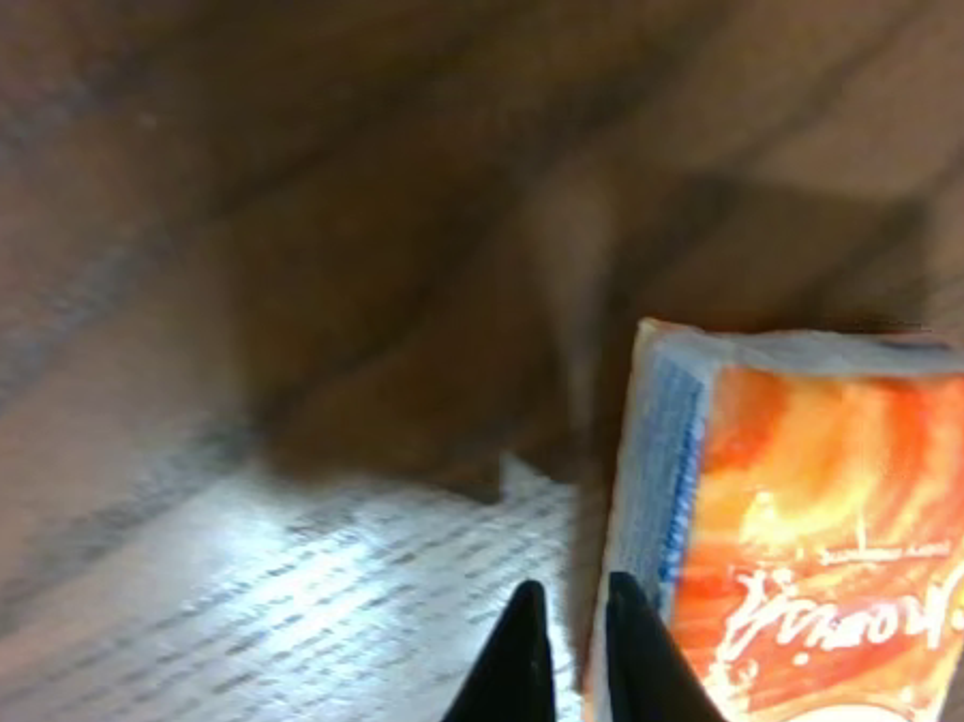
**Question:** How far to the side of the end effector does the orange box at (827,448) lie, in cm? Reply in plain English.
**Answer:** It's 3.5 cm right.

**Question:** How much approach distance remains between the fingertips and the orange box at (827,448), in cm? Reply in plain English.
**Answer:** The orange box at (827,448): 0.8 cm.

**Question:** vertical offset, wrist-cam image, gripper line to the orange box at (827,448)
(Unit: cm) Reply in plain English.
**Answer:** Should be 2.5 cm up.

